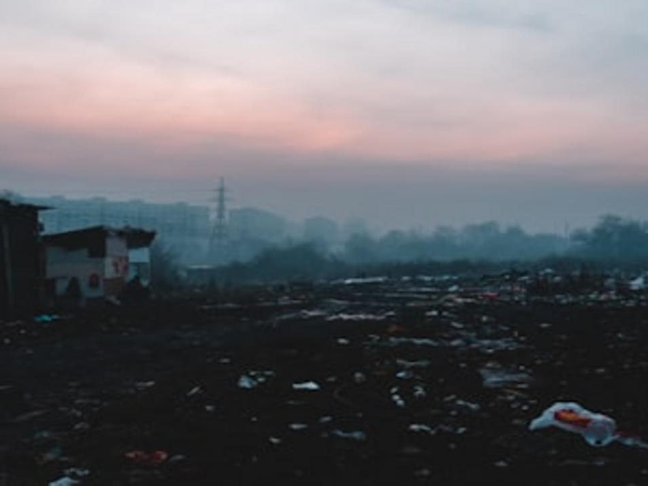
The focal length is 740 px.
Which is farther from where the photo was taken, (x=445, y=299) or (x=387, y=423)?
(x=445, y=299)

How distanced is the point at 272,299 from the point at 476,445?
21905 mm

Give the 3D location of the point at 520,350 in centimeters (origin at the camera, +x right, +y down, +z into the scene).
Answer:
(311, 170, 1185)

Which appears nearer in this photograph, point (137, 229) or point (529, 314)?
point (529, 314)

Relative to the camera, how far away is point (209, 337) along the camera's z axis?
1447 cm

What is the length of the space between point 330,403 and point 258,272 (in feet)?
144

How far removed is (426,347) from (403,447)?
6.86m

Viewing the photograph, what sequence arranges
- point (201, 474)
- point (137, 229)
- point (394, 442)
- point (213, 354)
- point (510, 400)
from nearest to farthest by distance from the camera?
point (201, 474), point (394, 442), point (510, 400), point (213, 354), point (137, 229)

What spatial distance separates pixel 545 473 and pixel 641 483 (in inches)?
22.7

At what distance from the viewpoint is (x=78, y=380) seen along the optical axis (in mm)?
9137

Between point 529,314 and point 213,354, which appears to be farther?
point 529,314

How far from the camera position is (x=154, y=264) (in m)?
35.7

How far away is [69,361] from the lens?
10.8 meters

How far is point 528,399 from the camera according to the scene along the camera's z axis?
7625 mm

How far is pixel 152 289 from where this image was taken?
101 feet

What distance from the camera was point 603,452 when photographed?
548 cm

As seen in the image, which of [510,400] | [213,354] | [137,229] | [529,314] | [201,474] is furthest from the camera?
[137,229]

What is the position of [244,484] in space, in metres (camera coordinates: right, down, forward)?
(-0.51, 1.55, 4.73)

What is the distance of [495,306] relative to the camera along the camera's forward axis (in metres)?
22.1

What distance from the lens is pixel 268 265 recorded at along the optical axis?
5307 cm

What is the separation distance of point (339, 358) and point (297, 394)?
294 centimetres

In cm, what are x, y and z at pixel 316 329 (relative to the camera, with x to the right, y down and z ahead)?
(-17, 187, 1599)

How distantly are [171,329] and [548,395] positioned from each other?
9976 millimetres
